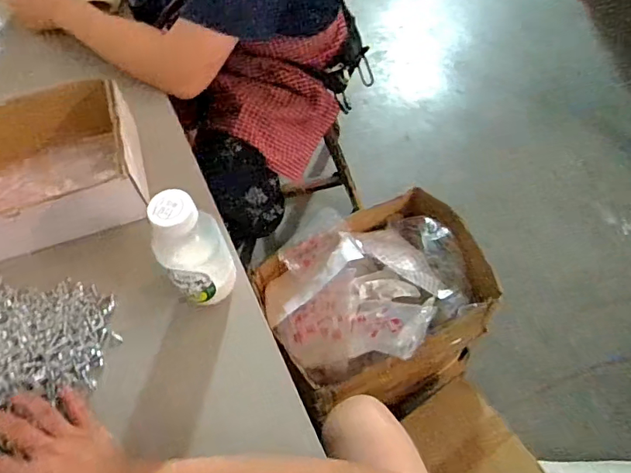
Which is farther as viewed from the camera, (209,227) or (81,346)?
(81,346)

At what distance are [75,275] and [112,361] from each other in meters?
0.117

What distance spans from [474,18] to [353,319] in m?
1.483

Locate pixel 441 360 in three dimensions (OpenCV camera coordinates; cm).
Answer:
(29.2, 28.7, 114.0)

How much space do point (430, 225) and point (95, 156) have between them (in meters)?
0.650

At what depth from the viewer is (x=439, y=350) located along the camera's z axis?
1.136 metres

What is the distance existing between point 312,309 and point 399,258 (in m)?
0.208

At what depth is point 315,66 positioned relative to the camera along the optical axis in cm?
96.5

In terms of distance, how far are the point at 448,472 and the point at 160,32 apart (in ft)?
3.770

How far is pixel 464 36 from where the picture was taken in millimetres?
1956

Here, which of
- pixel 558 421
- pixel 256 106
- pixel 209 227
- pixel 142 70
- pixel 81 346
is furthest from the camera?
pixel 558 421

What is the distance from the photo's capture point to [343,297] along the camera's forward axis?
0.970m

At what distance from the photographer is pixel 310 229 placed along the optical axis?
1010 mm

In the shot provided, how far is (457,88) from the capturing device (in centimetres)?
204.2

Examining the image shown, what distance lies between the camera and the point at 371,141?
1.803 meters

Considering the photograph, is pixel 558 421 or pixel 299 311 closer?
pixel 299 311

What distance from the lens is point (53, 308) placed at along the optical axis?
538 mm

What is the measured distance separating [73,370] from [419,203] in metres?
0.733

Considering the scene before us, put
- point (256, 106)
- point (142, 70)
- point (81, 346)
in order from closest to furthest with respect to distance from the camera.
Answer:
1. point (81, 346)
2. point (142, 70)
3. point (256, 106)

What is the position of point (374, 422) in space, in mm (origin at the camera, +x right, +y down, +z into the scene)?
(77, 244, 642)

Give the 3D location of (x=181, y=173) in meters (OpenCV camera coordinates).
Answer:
(-0.176, -0.083, 0.644)

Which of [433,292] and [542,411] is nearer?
[433,292]

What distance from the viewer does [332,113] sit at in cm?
103.5
